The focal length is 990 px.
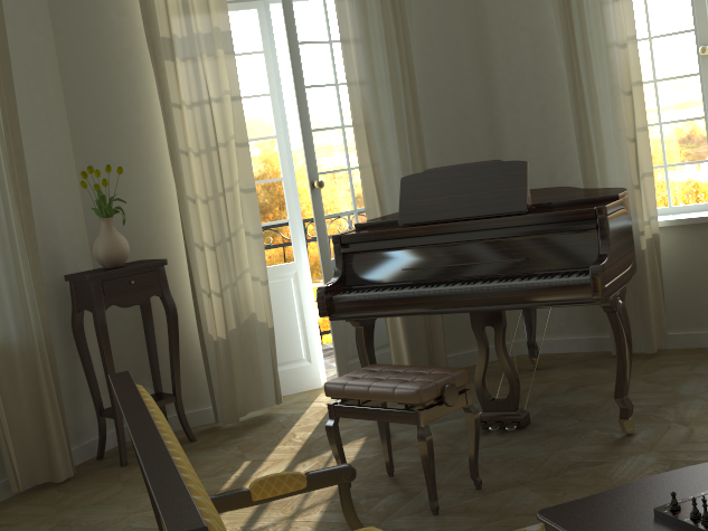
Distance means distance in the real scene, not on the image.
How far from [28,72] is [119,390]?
398 cm

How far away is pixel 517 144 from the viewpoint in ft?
22.4

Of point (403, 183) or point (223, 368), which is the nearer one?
point (403, 183)

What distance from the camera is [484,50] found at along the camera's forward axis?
268 inches

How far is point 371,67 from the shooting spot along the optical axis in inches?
252

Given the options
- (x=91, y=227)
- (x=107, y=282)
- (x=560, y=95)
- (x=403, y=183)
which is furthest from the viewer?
(x=560, y=95)

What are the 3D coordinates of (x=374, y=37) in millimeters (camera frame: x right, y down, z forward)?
(132, -1489, 6431)

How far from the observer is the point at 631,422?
16.1 feet

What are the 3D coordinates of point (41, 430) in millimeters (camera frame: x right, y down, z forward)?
(-1711, 907, 5514)

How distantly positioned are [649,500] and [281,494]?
1019 millimetres

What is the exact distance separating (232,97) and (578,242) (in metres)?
2.52

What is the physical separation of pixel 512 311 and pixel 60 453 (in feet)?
10.5

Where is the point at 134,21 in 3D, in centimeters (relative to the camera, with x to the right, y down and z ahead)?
(-136, -151, 615)

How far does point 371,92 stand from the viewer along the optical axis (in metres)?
6.42

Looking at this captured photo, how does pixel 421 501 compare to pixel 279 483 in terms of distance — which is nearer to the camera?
pixel 279 483

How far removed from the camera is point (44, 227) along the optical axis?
5850mm

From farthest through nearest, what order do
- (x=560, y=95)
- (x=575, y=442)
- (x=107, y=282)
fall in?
1. (x=560, y=95)
2. (x=107, y=282)
3. (x=575, y=442)

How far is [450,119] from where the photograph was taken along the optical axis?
6.79 m

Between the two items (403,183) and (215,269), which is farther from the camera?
(215,269)

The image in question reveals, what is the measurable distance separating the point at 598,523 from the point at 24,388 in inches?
146

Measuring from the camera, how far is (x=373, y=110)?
21.0ft

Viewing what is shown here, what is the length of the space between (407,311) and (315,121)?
2062 mm

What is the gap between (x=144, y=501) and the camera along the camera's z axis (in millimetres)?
5043
